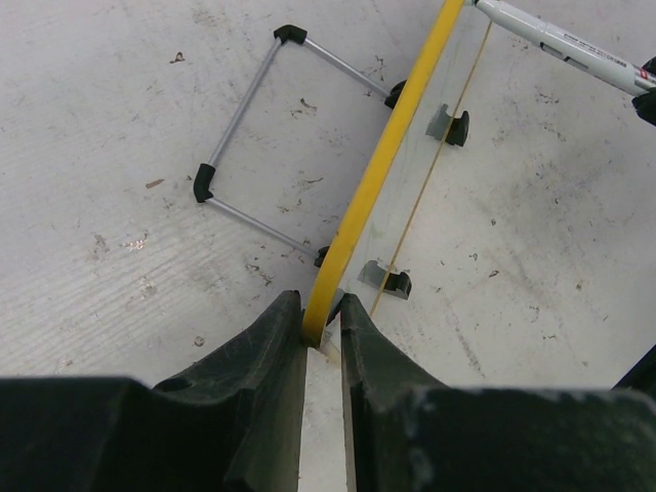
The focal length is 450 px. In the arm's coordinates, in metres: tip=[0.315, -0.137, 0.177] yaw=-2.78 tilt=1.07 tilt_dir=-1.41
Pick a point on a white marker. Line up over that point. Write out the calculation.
White marker: at (550, 38)
Spot straight below the gripper: (246, 309)
Gap right in the image ≈ 0.088 m
Gap up in the image ≈ 0.107 m
Image right, in the arm's axes = (cos(yaw), sin(yaw)) = (cos(-2.78), sin(-2.78)) = (-0.935, -0.354)
Image up, in the arm's axes = (-sin(yaw), cos(yaw)) = (0.354, -0.935)
Move = gap right × image right + gap up × image up = 0.088 × (-0.935, -0.354) + 0.107 × (0.354, -0.935) = (-0.044, -0.131) m
Goal = tip + move = (0.315, -0.137) + (-0.044, -0.131) = (0.271, -0.268) m
Distance to move = √((-0.044)² + (-0.131)²) = 0.138 m
Lined up before the move (within 0.02 m)? 0.138 ≥ 0.02, so no
